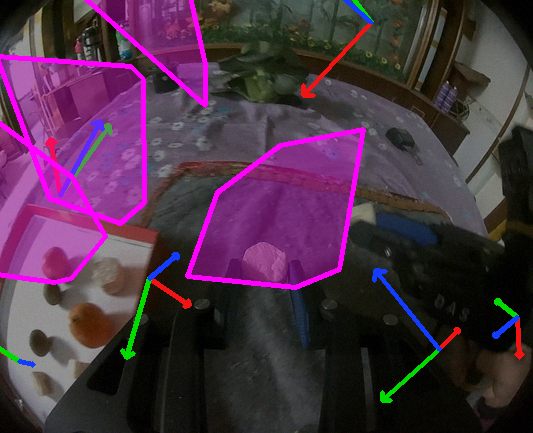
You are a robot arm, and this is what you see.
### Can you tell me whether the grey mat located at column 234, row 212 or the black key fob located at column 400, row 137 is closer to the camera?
grey mat

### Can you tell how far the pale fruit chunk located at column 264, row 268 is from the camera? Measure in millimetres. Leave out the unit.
115

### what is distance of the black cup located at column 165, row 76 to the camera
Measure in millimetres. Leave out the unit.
327

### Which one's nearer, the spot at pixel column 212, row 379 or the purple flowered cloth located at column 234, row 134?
spot at pixel column 212, row 379

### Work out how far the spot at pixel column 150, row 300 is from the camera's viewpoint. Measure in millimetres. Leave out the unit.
118

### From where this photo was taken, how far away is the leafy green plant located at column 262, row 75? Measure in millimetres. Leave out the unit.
281

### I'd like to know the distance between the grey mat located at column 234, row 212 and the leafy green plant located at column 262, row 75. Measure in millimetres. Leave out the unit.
251

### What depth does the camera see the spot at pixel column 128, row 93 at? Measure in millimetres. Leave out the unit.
341

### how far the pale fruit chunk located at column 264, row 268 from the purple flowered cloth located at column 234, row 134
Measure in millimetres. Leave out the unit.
214

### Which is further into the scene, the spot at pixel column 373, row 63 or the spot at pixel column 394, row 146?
spot at pixel column 373, row 63

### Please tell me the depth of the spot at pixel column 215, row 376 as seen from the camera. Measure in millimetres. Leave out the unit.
107

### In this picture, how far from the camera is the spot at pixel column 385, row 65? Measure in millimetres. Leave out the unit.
856

